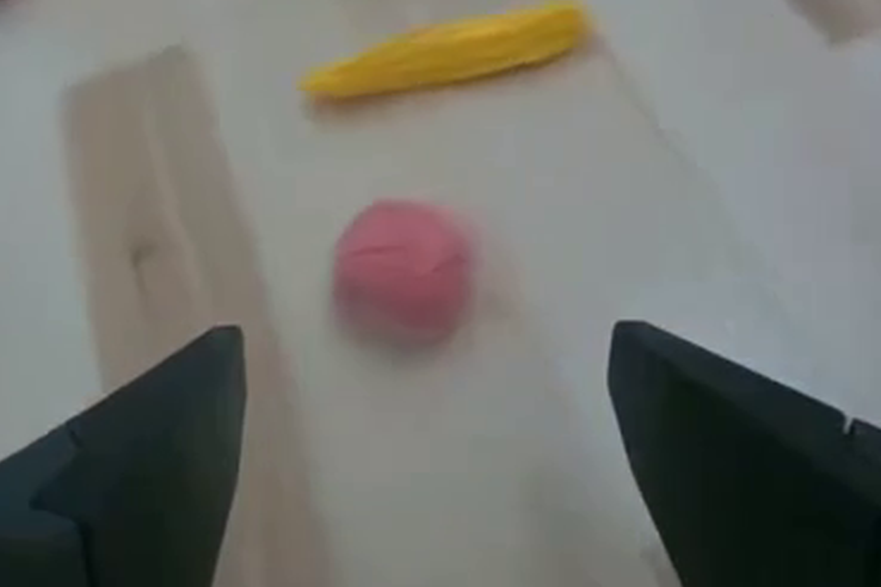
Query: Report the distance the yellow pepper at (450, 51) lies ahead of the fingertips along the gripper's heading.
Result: 87mm.
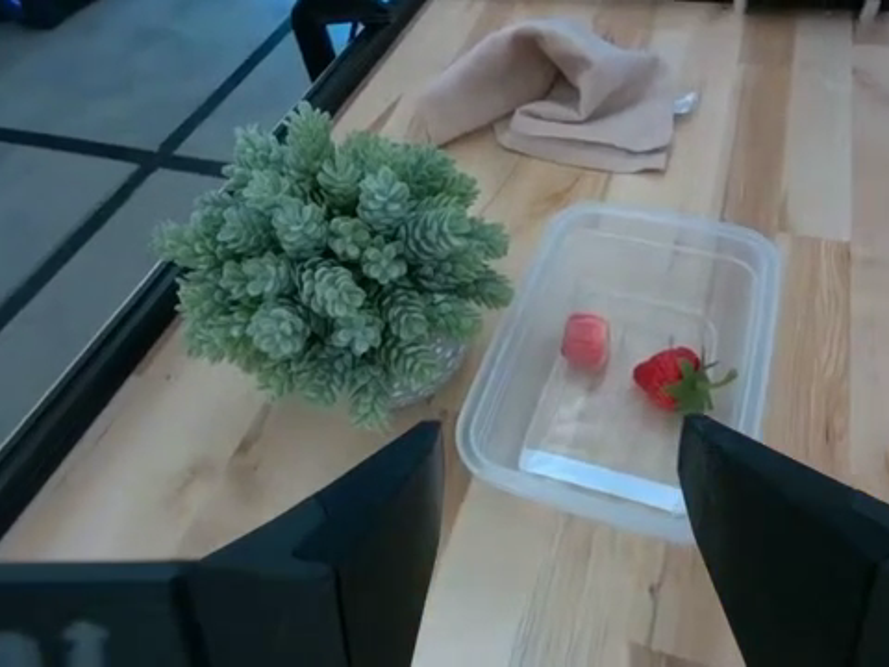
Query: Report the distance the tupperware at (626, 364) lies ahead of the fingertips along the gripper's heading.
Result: 213mm.
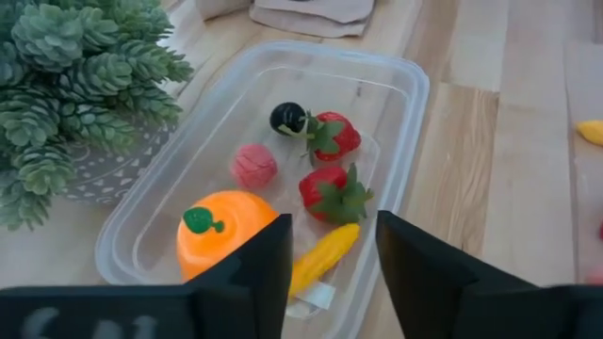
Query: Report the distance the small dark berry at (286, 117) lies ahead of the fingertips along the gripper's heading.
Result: 116mm.
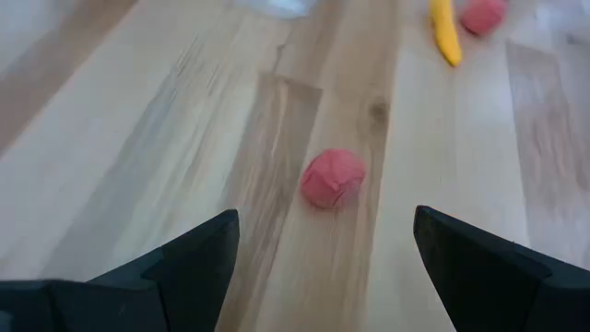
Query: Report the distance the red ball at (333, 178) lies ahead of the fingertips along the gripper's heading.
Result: 28mm.
